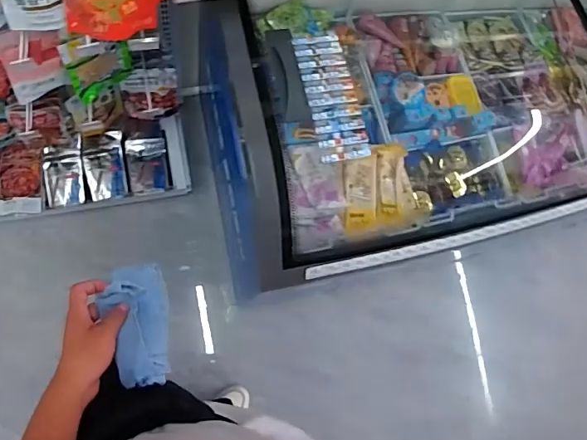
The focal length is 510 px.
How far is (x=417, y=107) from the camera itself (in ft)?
3.824

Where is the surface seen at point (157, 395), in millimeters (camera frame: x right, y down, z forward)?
(-150, 206, 551)

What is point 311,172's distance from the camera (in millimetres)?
1077

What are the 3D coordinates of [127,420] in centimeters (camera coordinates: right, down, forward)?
(-17.3, 22.5, 50.8)

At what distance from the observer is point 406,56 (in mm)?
1249

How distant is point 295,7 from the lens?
46.03 inches

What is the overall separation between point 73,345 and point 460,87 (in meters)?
1.137

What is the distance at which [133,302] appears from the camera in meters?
0.574

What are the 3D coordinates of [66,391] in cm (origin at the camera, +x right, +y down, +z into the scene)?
(-22.0, 17.9, 45.7)

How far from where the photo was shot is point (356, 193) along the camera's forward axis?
110.6 cm

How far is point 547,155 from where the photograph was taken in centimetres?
126.2

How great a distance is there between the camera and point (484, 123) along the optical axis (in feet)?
3.999

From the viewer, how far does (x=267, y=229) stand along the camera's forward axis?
3.038 feet
